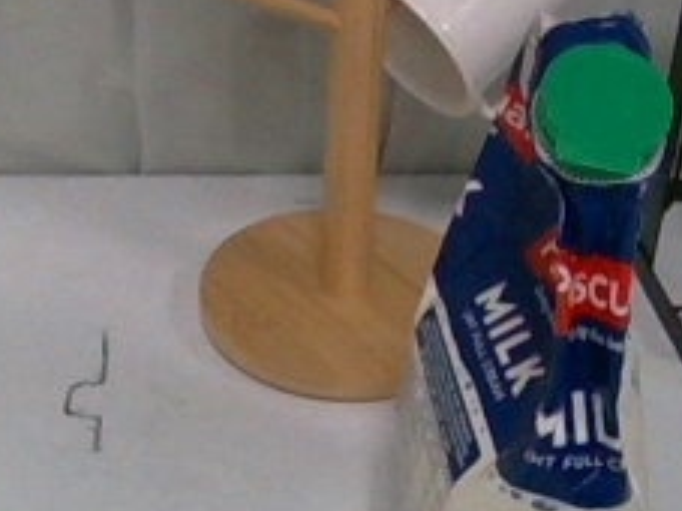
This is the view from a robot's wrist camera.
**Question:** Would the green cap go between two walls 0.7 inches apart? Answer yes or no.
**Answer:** no

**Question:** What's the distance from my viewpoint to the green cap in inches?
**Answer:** 10.5

